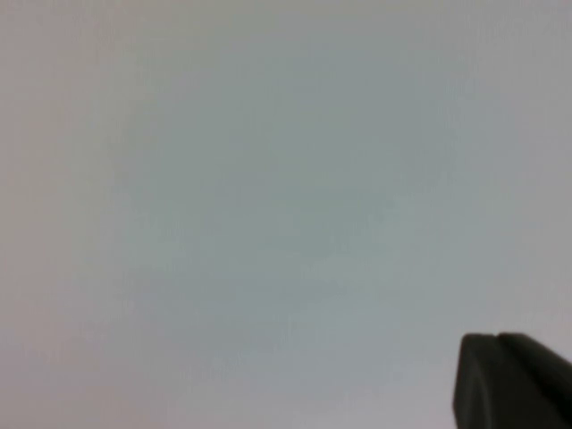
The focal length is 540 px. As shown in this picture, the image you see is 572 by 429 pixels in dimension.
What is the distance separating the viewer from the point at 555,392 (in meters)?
0.090

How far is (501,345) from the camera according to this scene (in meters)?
0.107

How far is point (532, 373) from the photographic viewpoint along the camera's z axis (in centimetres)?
9.5
